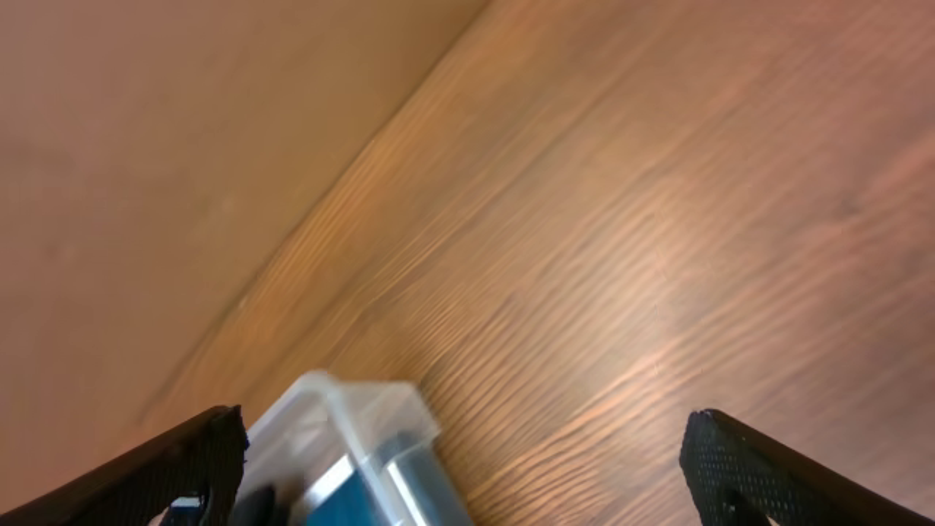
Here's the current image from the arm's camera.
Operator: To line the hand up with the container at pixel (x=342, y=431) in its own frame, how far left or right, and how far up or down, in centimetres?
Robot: left by 9.4 / down by 19.9
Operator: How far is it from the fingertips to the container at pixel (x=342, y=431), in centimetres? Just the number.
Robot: 30.0
